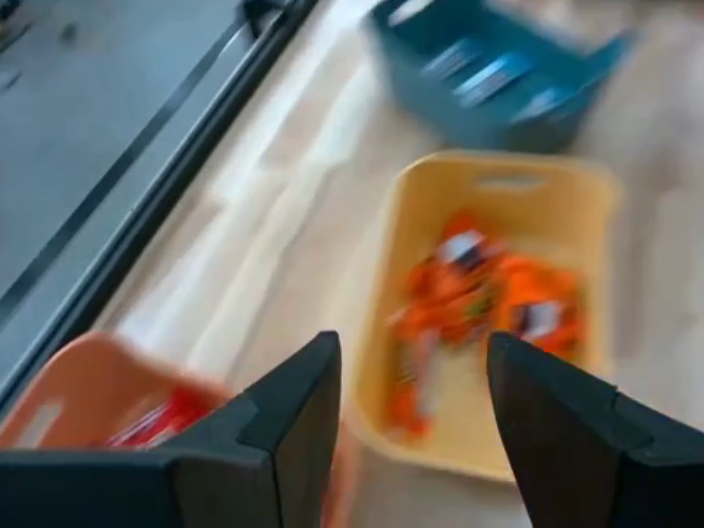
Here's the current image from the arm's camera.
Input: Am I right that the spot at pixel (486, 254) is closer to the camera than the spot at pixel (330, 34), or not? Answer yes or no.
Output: Yes
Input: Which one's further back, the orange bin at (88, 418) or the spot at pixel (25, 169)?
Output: spot at pixel (25, 169)
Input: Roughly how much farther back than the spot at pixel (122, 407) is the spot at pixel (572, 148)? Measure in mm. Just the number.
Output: 76
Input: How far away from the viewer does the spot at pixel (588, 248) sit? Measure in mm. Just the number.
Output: 321
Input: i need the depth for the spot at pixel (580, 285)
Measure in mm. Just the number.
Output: 321
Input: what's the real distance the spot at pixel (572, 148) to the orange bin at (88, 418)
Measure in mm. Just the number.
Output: 435
